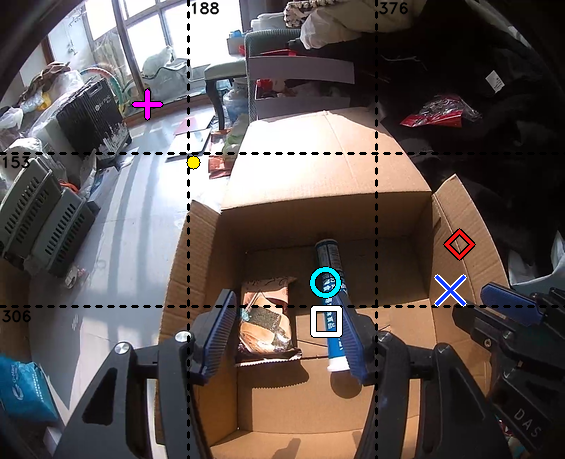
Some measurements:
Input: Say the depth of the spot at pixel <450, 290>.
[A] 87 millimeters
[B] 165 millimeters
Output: [B] 165 millimeters
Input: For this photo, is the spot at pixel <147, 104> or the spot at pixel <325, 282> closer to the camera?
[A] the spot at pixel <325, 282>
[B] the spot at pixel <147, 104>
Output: [A] the spot at pixel <325, 282>
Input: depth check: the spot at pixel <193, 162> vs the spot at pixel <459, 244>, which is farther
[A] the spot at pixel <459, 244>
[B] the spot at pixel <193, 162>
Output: [B] the spot at pixel <193, 162>
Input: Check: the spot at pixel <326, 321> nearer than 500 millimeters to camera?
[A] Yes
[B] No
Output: [A] Yes
